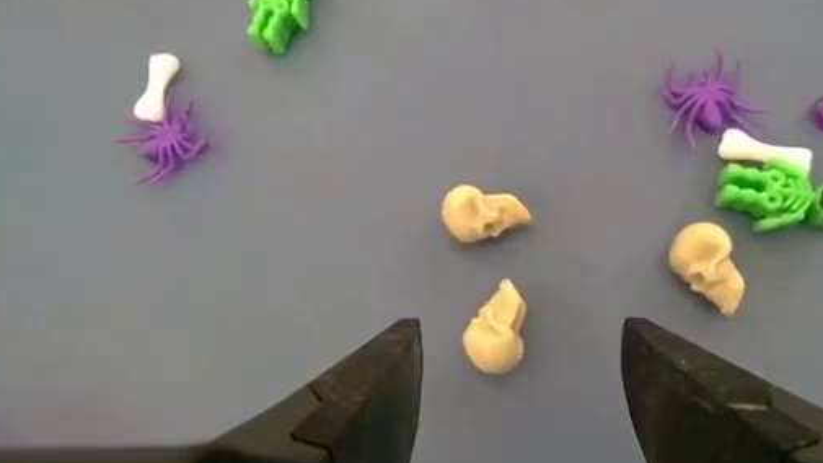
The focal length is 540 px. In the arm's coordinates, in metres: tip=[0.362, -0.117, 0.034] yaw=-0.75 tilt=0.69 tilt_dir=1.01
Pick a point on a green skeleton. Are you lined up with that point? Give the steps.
Green skeleton: at (787, 198)
Spot straight below the gripper: (533, 368)
Offset right in the image ≈ 0.069 m
Offset up in the image ≈ 0.042 m
Image right, in the arm's axes = (cos(yaw), sin(yaw)) = (cos(-0.75), sin(-0.75)) = (0.732, -0.682)
Image up, in the arm's axes = (-sin(yaw), cos(yaw)) = (0.682, 0.732)
Move = offset right × image right + offset up × image up = 0.069 × (0.732, -0.682) + 0.042 × (0.682, 0.732) = (0.079, -0.016) m
New position = tip + move = (0.362, -0.117) + (0.079, -0.016) = (0.441, -0.133) m
Distance to move = √(0.079² + (-0.016)²) = 0.081 m
Lined up (within 0.02 m)? 0.081 ≥ 0.02, so no
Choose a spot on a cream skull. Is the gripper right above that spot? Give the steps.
Cream skull: at (492, 330)
Spot straight below the gripper: (533, 368)
Offset right in the image ≈ -0.011 m
Offset up in the image ≈ 0.009 m
Image right, in the arm's axes = (cos(yaw), sin(yaw)) = (cos(-0.75), sin(-0.75)) = (0.732, -0.682)
Image up, in the arm's axes = (-sin(yaw), cos(yaw)) = (0.682, 0.732)
Move = offset right × image right + offset up × image up = -0.011 × (0.732, -0.682) + 0.009 × (0.682, 0.732) = (-0.002, 0.014) m
New position = tip + move = (0.362, -0.117) + (-0.002, 0.014) = (0.360, -0.103) m
Distance to move = √((-0.002)² + 0.014²) = 0.014 m
Lined up (within 0.02 m)? 0.014 < 0.02, so yes
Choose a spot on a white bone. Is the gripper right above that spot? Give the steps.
White bone: at (766, 149)
Spot straight below the gripper: (533, 368)
Offset right in the image ≈ 0.066 m
Offset up in the image ≈ 0.059 m
Image right, in the arm's axes = (cos(yaw), sin(yaw)) = (cos(-0.75), sin(-0.75)) = (0.732, -0.682)
Image up, in the arm's axes = (-sin(yaw), cos(yaw)) = (0.682, 0.732)
Move = offset right × image right + offset up × image up = 0.066 × (0.732, -0.682) + 0.059 × (0.682, 0.732) = (0.089, -0.002) m
New position = tip + move = (0.362, -0.117) + (0.089, -0.002) = (0.451, -0.119) m
Distance to move = √(0.089² + (-0.002)²) = 0.089 m
Lined up (within 0.02 m)? 0.089 ≥ 0.02, so no
